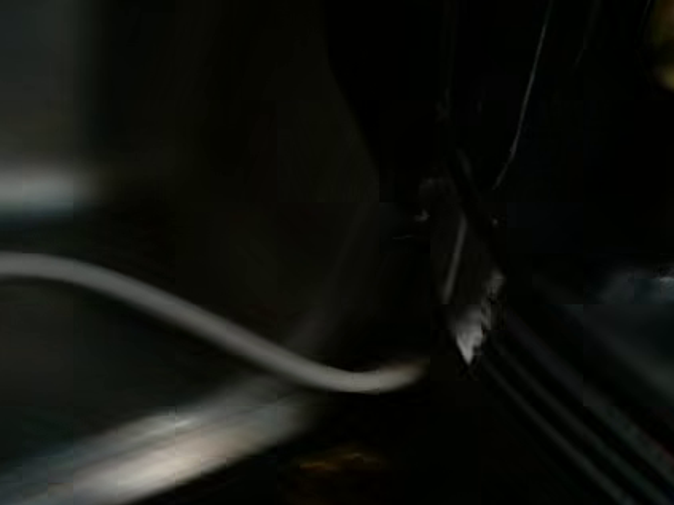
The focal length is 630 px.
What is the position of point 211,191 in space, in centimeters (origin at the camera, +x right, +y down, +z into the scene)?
(-7.7, -3.7, 39.4)

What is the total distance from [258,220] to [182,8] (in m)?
0.129

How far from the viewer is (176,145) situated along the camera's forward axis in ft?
1.338

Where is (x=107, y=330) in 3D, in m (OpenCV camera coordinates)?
(-0.119, 0.041, 0.333)

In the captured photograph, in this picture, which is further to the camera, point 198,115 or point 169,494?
point 198,115

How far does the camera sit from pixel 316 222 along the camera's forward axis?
1.157 ft

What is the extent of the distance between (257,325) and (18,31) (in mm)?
199

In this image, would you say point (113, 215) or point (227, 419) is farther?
point (113, 215)

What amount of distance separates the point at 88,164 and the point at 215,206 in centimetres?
8.4

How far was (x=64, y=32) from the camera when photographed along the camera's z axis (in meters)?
0.359

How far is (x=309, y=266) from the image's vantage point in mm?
354

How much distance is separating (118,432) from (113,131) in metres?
0.191

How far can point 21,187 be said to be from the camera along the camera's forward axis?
37.4 centimetres

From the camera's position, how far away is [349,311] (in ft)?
1.157

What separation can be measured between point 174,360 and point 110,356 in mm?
31

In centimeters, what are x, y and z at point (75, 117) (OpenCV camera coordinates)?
(-15.3, -7.9, 38.4)

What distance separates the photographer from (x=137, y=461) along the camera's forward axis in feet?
0.978

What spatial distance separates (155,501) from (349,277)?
5.98 inches

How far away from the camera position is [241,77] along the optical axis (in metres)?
0.380

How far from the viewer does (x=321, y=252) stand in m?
0.351

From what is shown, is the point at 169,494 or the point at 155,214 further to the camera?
the point at 155,214
